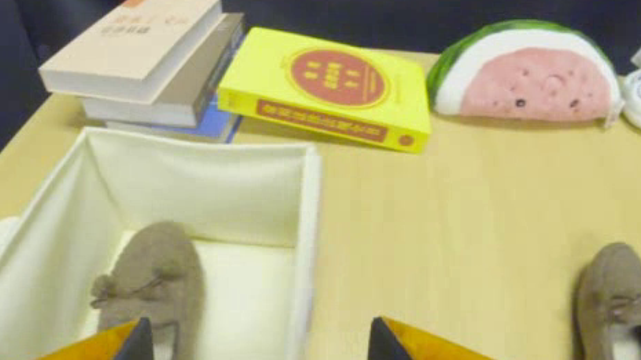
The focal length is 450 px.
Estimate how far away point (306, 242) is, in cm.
25.0
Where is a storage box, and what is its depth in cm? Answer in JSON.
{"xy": [235, 189], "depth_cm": 32.6}
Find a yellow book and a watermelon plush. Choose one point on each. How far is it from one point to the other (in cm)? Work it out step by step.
Yellow book: pixel (308, 83), depth ≈ 55.4 cm
Watermelon plush: pixel (521, 72), depth ≈ 52.3 cm
Gap across the image ≈ 28.8 cm
Depth gap = 55.4 - 52.3 = 3.1 cm
Distance = √(gap across the image² + depth gap²) = √(28.8² + 3.1²) = 29.0 cm
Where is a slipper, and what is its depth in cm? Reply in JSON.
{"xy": [155, 286], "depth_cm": 29.1}
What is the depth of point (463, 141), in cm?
55.8
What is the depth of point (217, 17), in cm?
67.8
